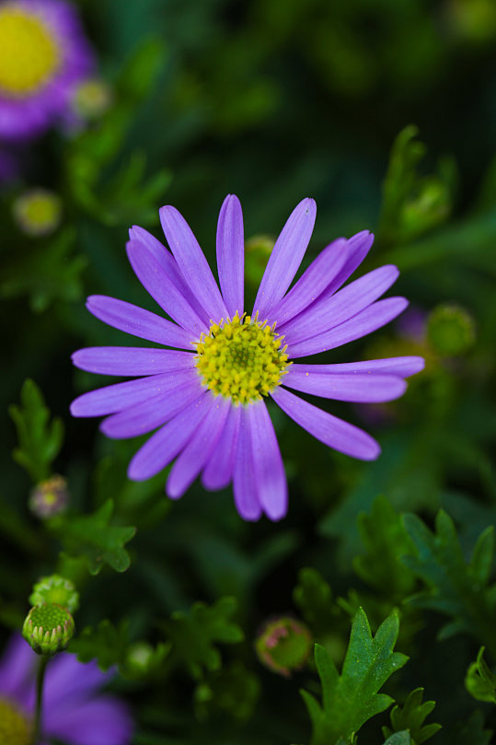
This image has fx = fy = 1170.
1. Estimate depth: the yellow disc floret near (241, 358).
10.8 centimeters.
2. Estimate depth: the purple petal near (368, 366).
9.7 centimeters.
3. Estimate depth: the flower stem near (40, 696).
10.0 centimeters.
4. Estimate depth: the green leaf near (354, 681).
9.8 centimeters.
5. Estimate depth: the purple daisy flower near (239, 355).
10.8 centimeters.
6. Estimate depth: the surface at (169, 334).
10.4 centimeters.
